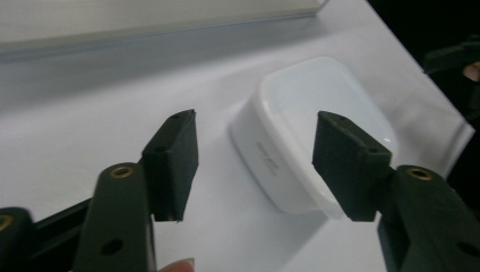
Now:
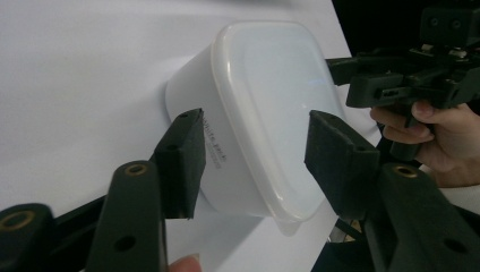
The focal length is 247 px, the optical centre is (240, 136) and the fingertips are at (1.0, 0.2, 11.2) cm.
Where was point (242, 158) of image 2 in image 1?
[289, 166]
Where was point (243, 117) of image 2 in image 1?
[283, 137]
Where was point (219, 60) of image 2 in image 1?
[259, 102]
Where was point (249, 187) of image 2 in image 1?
[300, 188]
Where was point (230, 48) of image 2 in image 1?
[266, 91]
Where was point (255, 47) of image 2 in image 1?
[286, 86]
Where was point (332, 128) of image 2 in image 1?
[342, 130]
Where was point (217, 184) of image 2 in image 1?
[277, 188]
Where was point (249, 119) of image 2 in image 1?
[287, 138]
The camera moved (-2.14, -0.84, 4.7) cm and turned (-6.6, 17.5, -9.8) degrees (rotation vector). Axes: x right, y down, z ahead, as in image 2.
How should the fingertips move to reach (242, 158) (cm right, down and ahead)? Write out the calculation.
Match in image 1: (289, 166)
Lens distortion: small
Without the rotation = (289, 166) rotated by (6.6, -17.5, 9.8) degrees = (210, 138)
Parallax in x = 210 - 242 = -32 px
Pixels from centre = 210 - 240 = -30 px
Depth = (focal length * move right - pixels from centre * move ahead) / parallax = (247 * (-2.14) - (-30) * 4.7) / (-32) = (-528.58 - (-141)) / (-32) = -387.58 / (-32) = 12.1 cm
Right of the camera = (x - centre x) * depth / focal length = (242 - 240) * 12.1 / 247 = 0.1 cm
Down from the camera = (y - centre y) * depth / focal length = (158 - 136) * 12.1 / 247 = 1.1 cm
Offset = (right, down, depth) - fingertips = (0.1, 1.1, 12.1) - (1.0, 0.2, 11.2) = (-0.9, 0.9, 0.9) cm
Between the fingers? maybe
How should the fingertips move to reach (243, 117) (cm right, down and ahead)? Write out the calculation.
Match in image 1: (283, 137)
Lens distortion: small
Without the rotation = (283, 137) rotated by (6.6, -17.5, 9.8) degrees = (209, 109)
Parallax in x = 209 - 243 = -34 px
Pixels from centre = 209 - 240 = -31 px
Depth = (focal length * move right - pixels from centre * move ahead) / parallax = (247 * (-2.14) - (-31) * 4.7) / (-34) = (-528.58 - (-145.7)) / (-34) = -382.88 / (-34) = 11.3 cm
Right of the camera = (x - centre x) * depth / focal length = (243 - 240) * 11.3 / 247 = 0.1 cm
Down from the camera = (y - centre y) * depth / focal length = (117 - 136) * 11.3 / 247 = -0.9 cm
Offset = (right, down, depth) - fingertips = (0.1, -0.9, 11.3) - (1.0, 0.2, 11.2) = (-0.9, -1.1, 0.1) cm
Between the fingers? yes
